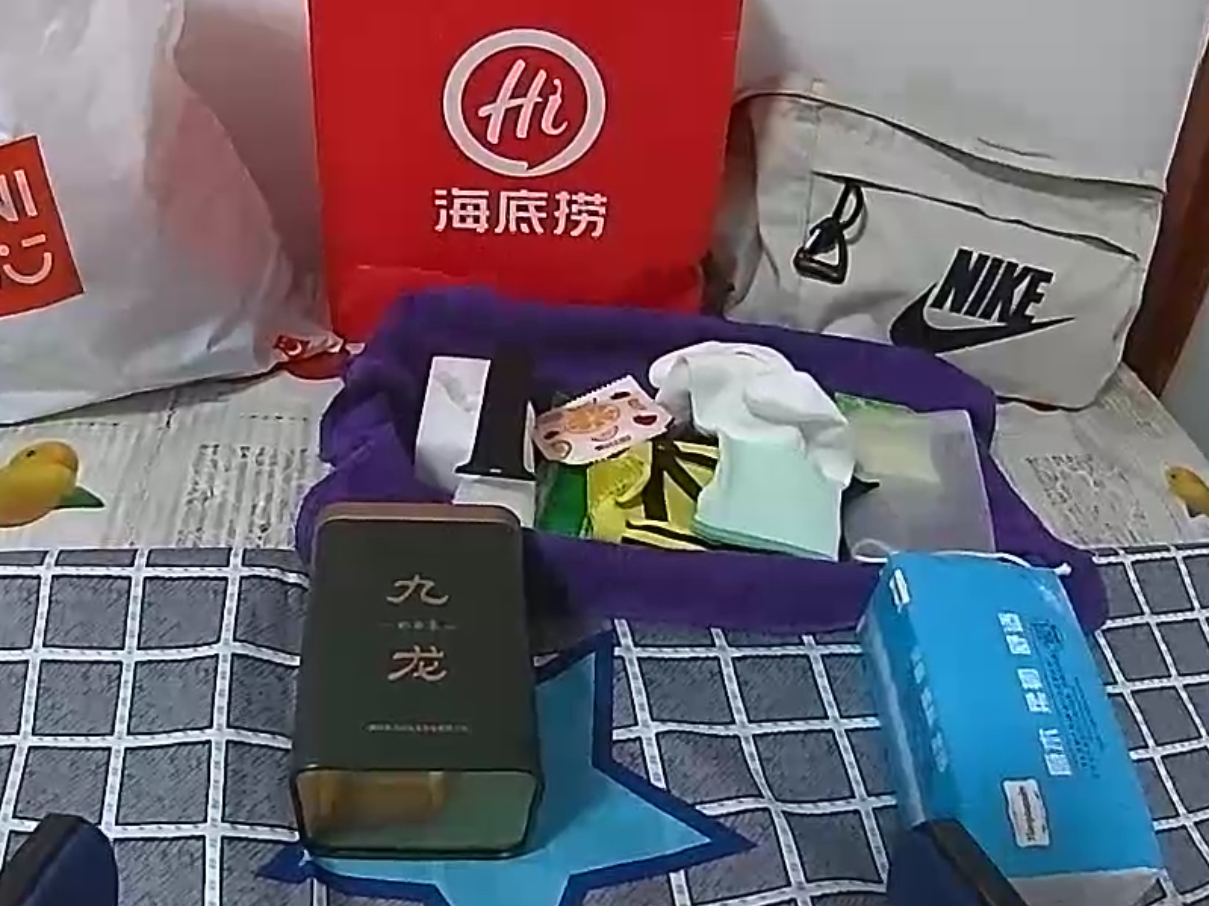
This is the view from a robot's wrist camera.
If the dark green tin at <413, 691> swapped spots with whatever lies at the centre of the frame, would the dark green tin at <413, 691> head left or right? right
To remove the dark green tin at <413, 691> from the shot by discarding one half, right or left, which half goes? left
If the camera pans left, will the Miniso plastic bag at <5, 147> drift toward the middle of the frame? yes
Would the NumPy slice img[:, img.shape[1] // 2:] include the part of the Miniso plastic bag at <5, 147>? no
